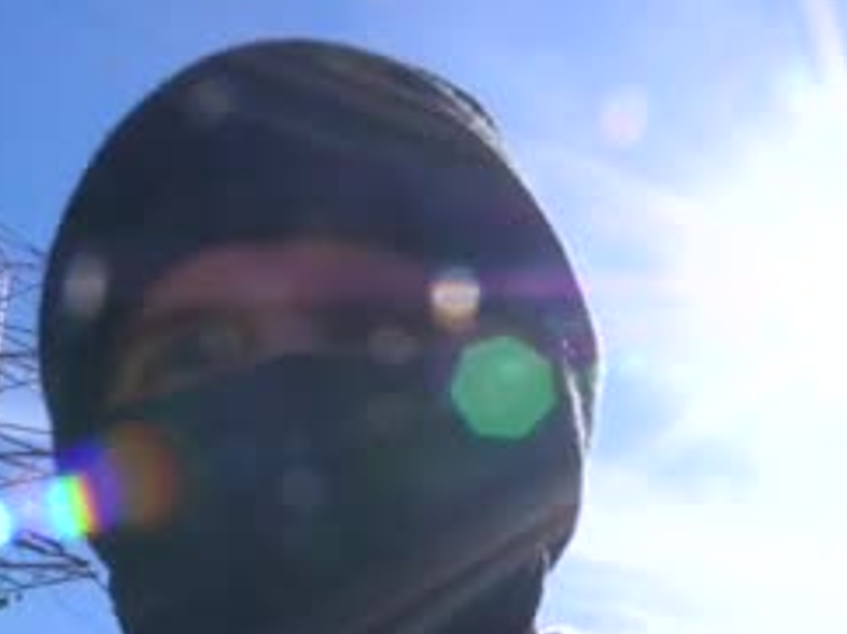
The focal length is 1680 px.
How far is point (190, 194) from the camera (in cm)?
62.3
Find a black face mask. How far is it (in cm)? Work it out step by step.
Pixel: (330, 544)
Endpoints: (110, 586), (575, 499)
Span in pixels = √((575 − 110)² + (586 − 499)²) = 473 px
Real span ≈ 17.2 cm
Depth = focal length × real span ÷ span in pixels = 1680 × 17.2 ÷ 473 = 61.1 cm
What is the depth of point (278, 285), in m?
0.623
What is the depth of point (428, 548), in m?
0.607
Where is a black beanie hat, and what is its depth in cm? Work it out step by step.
Pixel: (299, 187)
Endpoints: (61, 222), (523, 187)
Span in pixels = √((523 − 61)² + (222 − 187)²) = 463 px
Real span ≈ 17.3 cm
Depth = focal length × real span ÷ span in pixels = 1680 × 17.3 ÷ 463 = 62.8 cm
